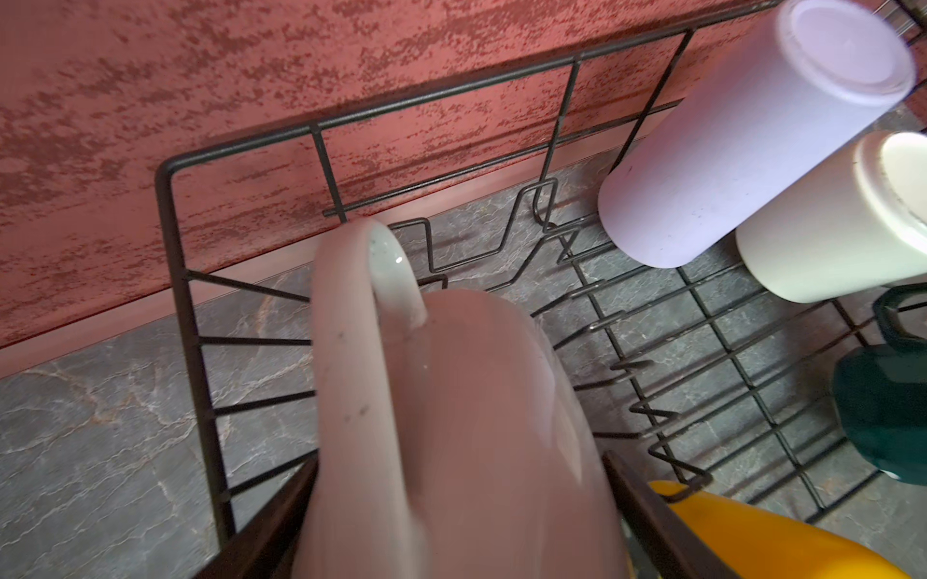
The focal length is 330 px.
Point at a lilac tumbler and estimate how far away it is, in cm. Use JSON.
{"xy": [819, 69], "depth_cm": 13.0}
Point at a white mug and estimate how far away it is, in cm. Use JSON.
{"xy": [835, 240], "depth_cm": 19.3}
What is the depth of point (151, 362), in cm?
22.0
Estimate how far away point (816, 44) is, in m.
0.13
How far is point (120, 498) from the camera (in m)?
0.20
